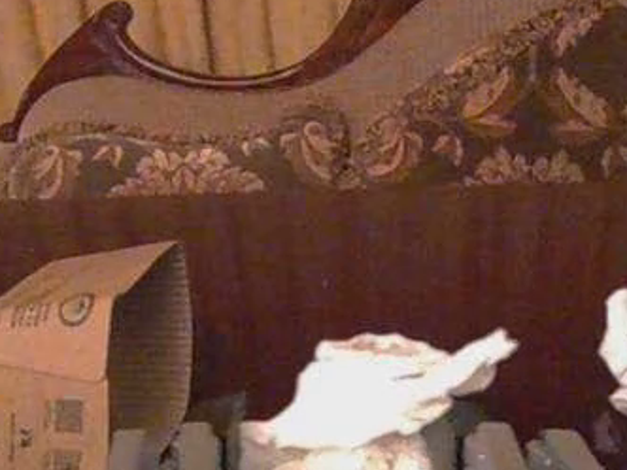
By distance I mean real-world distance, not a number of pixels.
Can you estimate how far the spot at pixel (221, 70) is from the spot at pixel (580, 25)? About 1.18 m.
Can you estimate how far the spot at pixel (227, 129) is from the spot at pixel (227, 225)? About 1.15 m.
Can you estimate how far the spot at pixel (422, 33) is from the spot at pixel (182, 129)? About 0.54 m.
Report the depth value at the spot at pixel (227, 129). About 1.58 m.
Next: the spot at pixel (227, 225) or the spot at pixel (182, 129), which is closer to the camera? The spot at pixel (227, 225).
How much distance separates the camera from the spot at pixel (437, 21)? About 1.53 m.
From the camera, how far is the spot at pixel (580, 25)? About 1.29 m.
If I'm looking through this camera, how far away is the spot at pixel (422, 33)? About 1.54 m.
